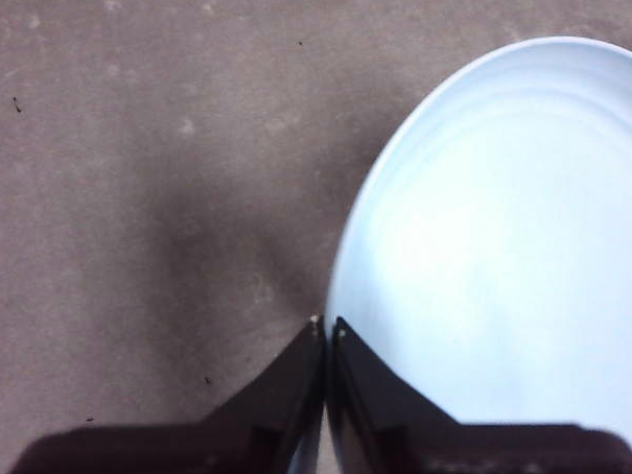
Input: If I'm looking through this camera, how far away is point <551, 454> in cm? A rough figure will do.
Output: approx. 5 centimeters
Input: From this vantage point, how far off is point <53, 243> in cm? A rough figure will do.
Output: approx. 34 centimeters
Input: What distance separates point <171, 424> from the camera in cm? A rough figure will do.
Output: approx. 30 centimeters
Input: depth of point <408, 365>
(in cm) A rough figure will do.
Output: approx. 16 centimeters
Input: What depth would a depth sensor at the camera report for point <462, 93> in cm? A rough figure will do.
Output: approx. 16 centimeters
Input: Please tell me the depth of point <280, 268> as seen from the camera. (in cm) A rough figure will do.
Output: approx. 35 centimeters
Input: How far off is point <538, 307> from whoever took this picture in cm? A rough figure will do.
Output: approx. 18 centimeters
